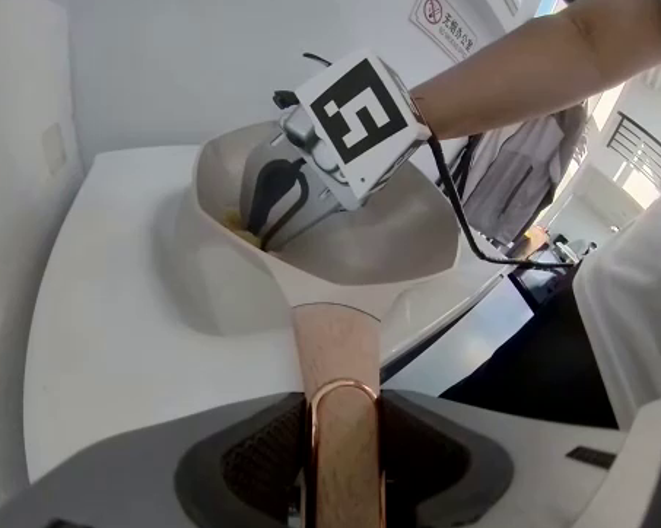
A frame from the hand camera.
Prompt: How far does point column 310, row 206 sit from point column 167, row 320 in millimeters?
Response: 155 millimetres

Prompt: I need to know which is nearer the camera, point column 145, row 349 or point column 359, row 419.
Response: point column 359, row 419

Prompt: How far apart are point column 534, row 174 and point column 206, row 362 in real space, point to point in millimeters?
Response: 1054 millimetres

